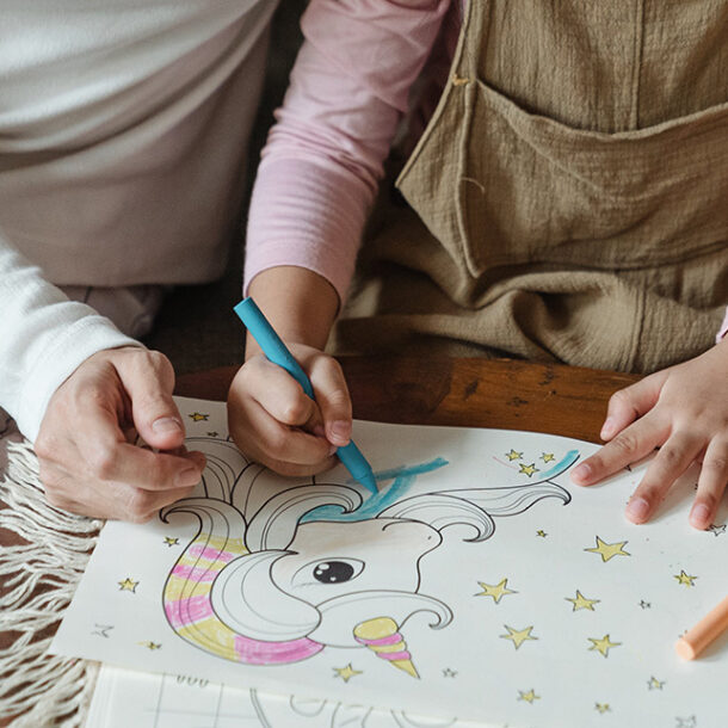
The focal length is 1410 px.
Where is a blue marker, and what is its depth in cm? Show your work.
Position in the image: (301, 377)
Edges: (241, 301), (375, 492)
Apparent size = √((375 - 241)² + (492 - 301)²) = 233 px
Physical size ≈ 10.5 cm
Distance from the camera = focal length × physical size / apparent size = 1410 × 10.5 / 233 = 63.5 cm
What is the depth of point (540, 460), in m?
0.648
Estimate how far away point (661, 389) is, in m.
0.668
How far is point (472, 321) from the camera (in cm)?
74.4
